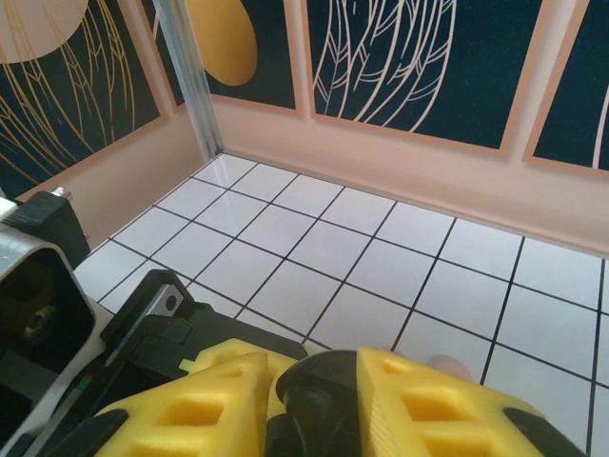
**Question:** Farther one, the point at (552, 39) or the point at (260, 212)?
**Answer:** the point at (260, 212)

**Question:** How far does the camera sit from the point at (48, 73) in centimeters?
**Answer:** 56.0 cm

**Question:** How far is it from the point at (300, 267) over to the point at (571, 273) in centimeters?
**Answer:** 37.0 cm

**Question:** how far between the point at (74, 141) and the point at (260, 212)
Measure in centimeters.
**Answer:** 33.0 cm

**Question:** Need depth of the point at (300, 267) from the camera. Measure in centimeters.
**Answer:** 55.8 cm

**Question:** Please tell me the depth of the point at (571, 273) as seen from the camera. Measure in centimeters.
**Answer:** 50.0 cm

**Question:** What distance is the point at (74, 141) from the camera at in centimeters?
**Answer:** 62.1 cm

**Question:** Where along the depth axis is the point at (434, 229), counting from the camera in centimeters?
**Answer:** 58.7 cm

